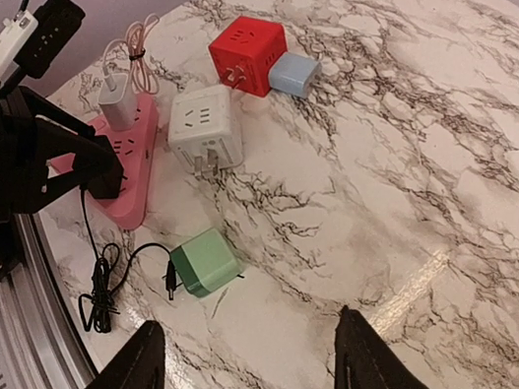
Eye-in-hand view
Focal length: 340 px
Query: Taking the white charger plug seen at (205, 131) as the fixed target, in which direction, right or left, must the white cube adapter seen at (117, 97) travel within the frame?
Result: right
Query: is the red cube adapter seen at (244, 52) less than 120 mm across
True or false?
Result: True
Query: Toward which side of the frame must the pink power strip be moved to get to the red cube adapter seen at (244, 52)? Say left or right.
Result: right
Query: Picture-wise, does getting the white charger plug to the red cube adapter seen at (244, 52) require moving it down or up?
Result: up
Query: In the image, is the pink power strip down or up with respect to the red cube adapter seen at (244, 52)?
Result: down
